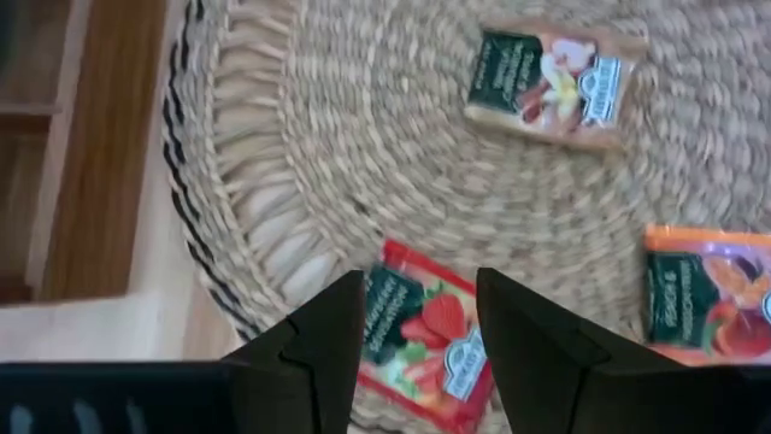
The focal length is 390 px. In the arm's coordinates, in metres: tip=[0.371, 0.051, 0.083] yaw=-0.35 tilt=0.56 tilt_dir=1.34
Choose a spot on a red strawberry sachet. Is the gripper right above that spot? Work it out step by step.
Red strawberry sachet: at (424, 368)
Spot straight below the gripper: (422, 295)
Gap right in the picture ≈ 0.001 m
Gap up in the picture ≈ -0.034 m
Picture right, in the arm's axes = (cos(yaw), sin(yaw)) = (cos(-0.35), sin(-0.35)) = (0.939, -0.343)
Picture up, in the arm's axes = (-sin(yaw), cos(yaw)) = (0.343, 0.939)
Move = gap right × picture right + gap up × picture up = 0.001 × (0.939, -0.343) + (-0.034) × (0.343, 0.939) = (-0.011, -0.032) m
Goal = tip + move = (0.371, 0.051) + (-0.011, -0.032) = (0.360, 0.019) m
Length of the move = √((-0.011)² + (-0.032)²) = 0.034 m
Lined up (within 0.02 m)? 0.034 ≥ 0.02, so no
